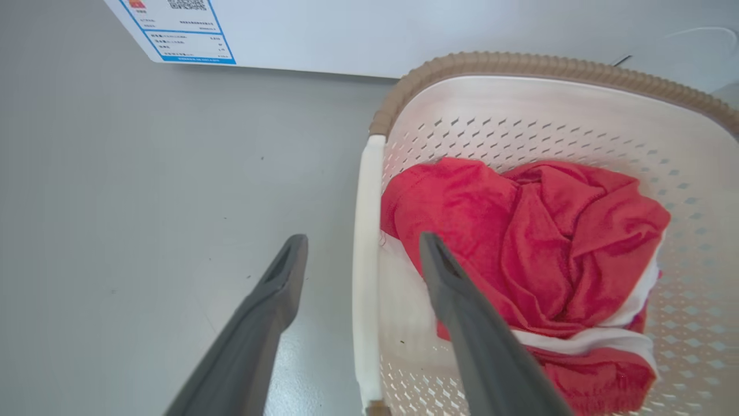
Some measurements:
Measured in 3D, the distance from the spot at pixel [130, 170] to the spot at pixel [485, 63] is 0.341 meters.
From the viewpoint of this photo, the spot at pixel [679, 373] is 0.219 meters away.
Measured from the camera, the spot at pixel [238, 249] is 0.292 meters away.
